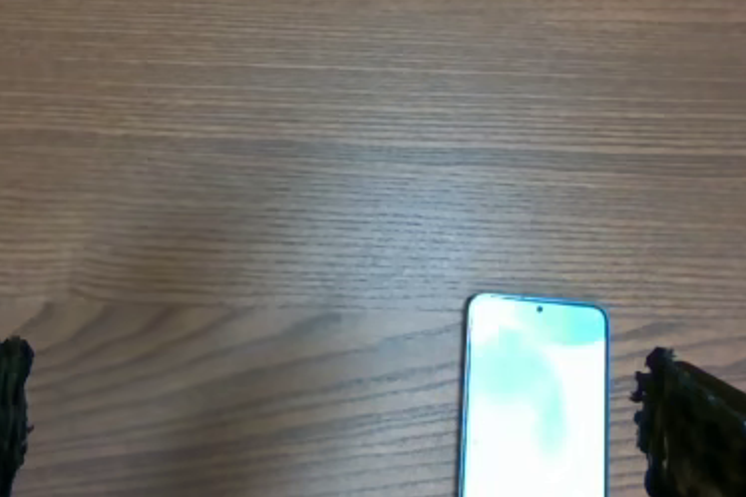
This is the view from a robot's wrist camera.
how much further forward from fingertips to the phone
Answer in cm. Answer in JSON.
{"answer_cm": 18.7}

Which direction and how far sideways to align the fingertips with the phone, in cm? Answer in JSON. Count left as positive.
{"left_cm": -10.1}

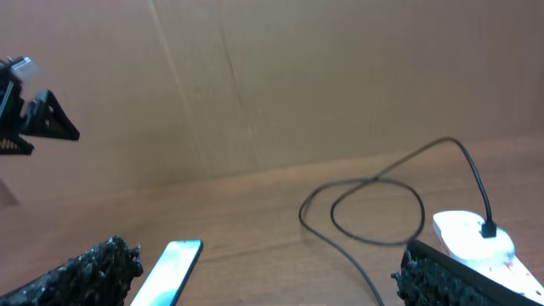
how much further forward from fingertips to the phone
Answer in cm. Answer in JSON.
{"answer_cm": 22.9}

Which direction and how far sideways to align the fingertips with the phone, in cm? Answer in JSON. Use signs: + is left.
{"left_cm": 17.7}

